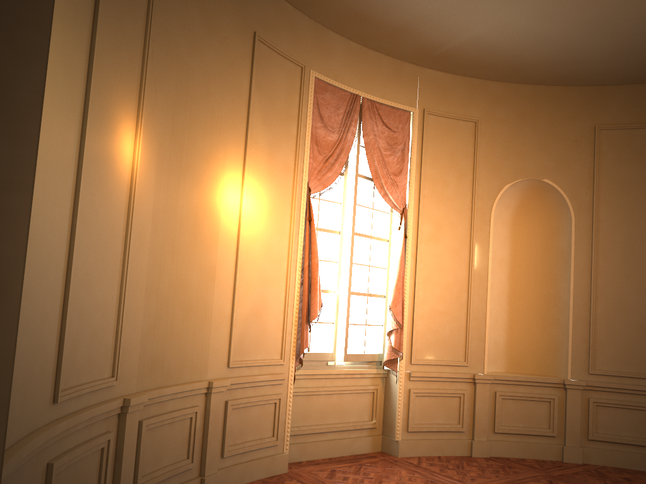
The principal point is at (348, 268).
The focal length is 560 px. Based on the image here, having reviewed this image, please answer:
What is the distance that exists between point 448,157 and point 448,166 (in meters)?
0.10

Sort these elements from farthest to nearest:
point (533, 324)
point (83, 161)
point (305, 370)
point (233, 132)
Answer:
point (533, 324) > point (305, 370) > point (233, 132) > point (83, 161)

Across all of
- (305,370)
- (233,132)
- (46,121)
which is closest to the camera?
(46,121)

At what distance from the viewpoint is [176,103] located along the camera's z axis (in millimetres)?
3803

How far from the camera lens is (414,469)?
17.8 feet

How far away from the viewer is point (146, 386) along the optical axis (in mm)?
3582

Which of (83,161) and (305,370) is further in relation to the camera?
(305,370)

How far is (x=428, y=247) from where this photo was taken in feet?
20.2

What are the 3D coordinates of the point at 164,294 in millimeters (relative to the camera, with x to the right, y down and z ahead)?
(-1237, 180, 3750)

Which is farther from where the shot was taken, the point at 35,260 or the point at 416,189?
the point at 416,189

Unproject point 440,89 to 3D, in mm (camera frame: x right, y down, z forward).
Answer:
(1030, -2013, 6319)

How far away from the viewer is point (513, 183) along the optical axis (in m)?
6.43

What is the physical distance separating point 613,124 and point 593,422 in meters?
3.35

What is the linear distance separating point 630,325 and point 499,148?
2.44 meters

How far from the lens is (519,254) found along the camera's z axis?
682 cm

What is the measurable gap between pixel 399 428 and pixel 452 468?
2.19 feet

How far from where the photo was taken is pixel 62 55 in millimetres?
2310

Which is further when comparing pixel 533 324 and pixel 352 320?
pixel 533 324

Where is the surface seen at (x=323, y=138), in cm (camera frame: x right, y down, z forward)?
(-25, -126, 545)

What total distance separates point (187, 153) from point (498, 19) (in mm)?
3175

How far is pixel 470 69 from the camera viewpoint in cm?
625

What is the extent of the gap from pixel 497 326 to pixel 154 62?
4.79m

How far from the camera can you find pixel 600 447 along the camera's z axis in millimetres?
6085
